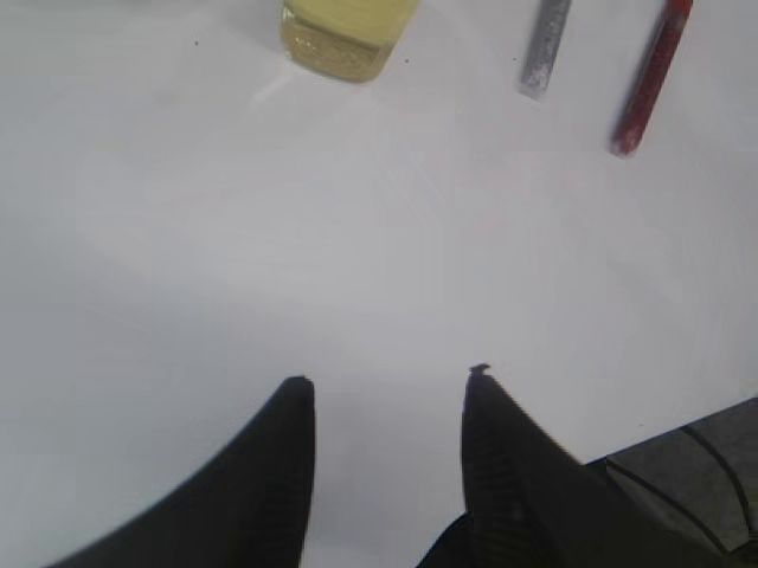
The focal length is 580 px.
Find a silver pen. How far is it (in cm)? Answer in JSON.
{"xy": [545, 47], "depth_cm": 34.4}
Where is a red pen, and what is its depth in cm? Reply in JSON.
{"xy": [651, 78], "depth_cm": 35.9}
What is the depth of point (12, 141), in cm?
28.9
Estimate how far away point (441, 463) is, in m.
0.325
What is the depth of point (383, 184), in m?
0.327
